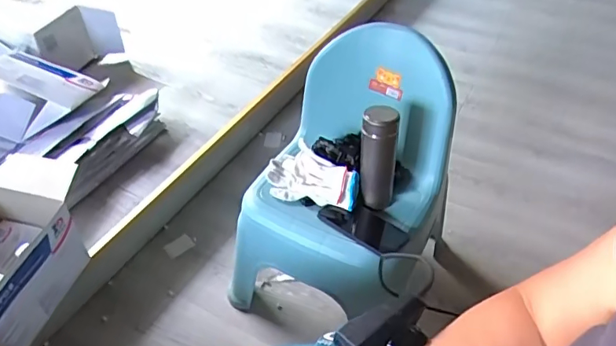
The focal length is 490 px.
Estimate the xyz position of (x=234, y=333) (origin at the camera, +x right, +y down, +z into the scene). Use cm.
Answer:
(-15.5, 33.9, 103.3)

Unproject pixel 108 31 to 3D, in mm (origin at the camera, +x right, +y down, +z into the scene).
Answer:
(-564, -398, 1382)

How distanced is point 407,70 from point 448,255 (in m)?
0.520

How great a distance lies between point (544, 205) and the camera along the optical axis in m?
1.279

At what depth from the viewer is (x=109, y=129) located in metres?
1.161

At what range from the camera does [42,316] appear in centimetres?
87.9

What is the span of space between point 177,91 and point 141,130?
20.4 cm

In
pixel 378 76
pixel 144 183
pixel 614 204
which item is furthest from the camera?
pixel 614 204

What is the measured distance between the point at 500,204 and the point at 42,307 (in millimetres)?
1051

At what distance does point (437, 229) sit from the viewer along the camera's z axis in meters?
1.147

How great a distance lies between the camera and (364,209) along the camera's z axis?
0.871 metres

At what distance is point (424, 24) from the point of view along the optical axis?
1.944 meters

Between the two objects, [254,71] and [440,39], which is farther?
[440,39]

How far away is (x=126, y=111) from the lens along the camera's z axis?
116.8 centimetres

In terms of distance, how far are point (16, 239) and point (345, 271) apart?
62.9 cm

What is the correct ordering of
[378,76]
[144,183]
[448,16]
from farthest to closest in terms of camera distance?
[448,16]
[144,183]
[378,76]

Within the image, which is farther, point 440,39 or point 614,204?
point 440,39

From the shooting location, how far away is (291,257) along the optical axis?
871 mm

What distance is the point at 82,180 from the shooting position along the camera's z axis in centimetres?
108.6

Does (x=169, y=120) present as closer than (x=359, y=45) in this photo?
No

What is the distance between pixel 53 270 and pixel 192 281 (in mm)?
307

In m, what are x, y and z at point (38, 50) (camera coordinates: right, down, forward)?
(-0.699, -0.316, 1.267)

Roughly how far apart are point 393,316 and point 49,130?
1048mm
